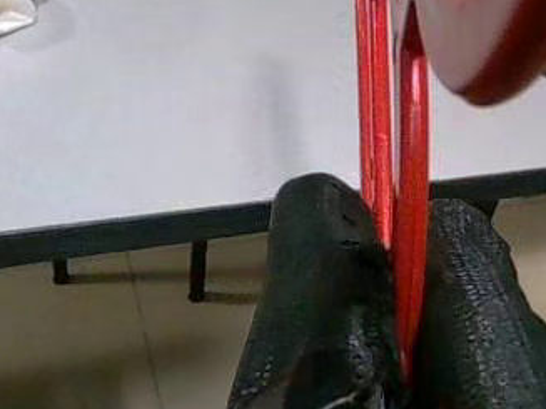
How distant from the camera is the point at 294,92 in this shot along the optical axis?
1.187 feet

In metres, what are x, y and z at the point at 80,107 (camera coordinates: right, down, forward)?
(-0.092, -0.047, 0.330)

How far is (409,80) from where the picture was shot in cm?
6.8

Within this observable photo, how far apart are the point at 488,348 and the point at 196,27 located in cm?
38.6

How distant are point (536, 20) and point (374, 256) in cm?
2.9

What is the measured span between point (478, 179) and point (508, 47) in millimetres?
279

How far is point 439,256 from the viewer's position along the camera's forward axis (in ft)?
0.233

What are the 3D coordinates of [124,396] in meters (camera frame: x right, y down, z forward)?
(-0.213, 0.277, 1.014)

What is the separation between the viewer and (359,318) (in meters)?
0.061

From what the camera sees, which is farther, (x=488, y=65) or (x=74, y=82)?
(x=74, y=82)

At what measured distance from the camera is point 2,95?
32.9cm

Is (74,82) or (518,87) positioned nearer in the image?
(518,87)

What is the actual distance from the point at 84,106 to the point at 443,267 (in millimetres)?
289

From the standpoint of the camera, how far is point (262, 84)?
36.7cm

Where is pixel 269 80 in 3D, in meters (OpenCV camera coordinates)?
(-0.002, -0.068, 0.371)

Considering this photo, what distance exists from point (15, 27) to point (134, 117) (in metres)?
0.113

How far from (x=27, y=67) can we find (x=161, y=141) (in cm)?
9.5

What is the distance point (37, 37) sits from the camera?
0.384m

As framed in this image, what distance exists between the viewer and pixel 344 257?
68 millimetres

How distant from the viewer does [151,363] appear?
1067mm
